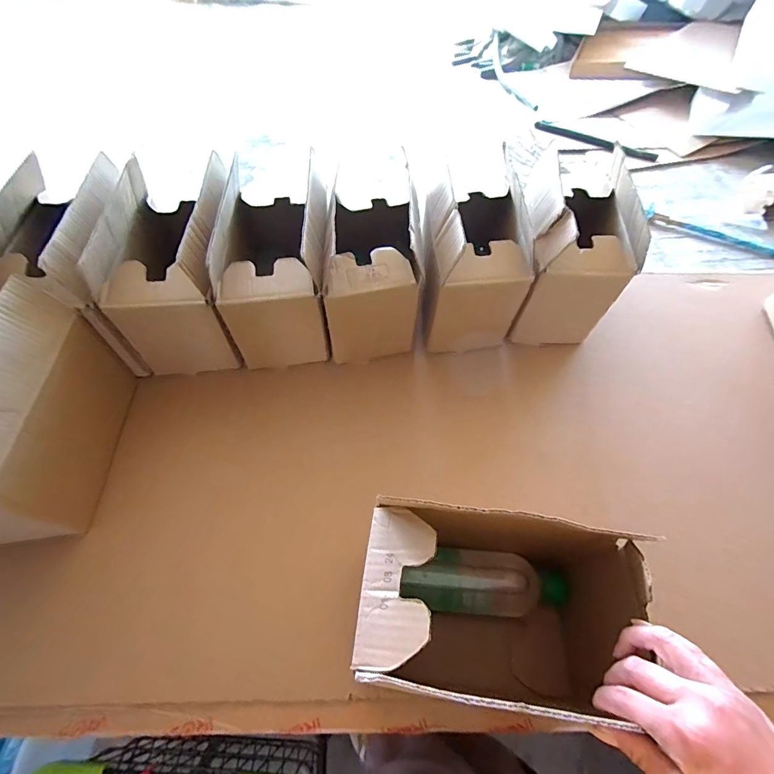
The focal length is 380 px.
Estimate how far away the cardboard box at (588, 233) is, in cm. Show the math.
Endpoints: (592, 149), (574, 344)
Real span ≈ 30.9 cm
Span in pixels = sqrt((592 - 574)^2 + (344 - 149)^2) = 196 px
Distance = focal length * real span / span in pixels = 380 * 30.9 / 196 = 59.9 cm
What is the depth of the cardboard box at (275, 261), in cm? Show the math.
Endpoints: (310, 154), (311, 362)
Real span ≈ 32.5 cm
Span in pixels = sqrt((311 - 310)^2 + (362 - 154)^2) = 208 px
Distance = focal length * real span / span in pixels = 380 * 32.5 / 208 = 59.4 cm
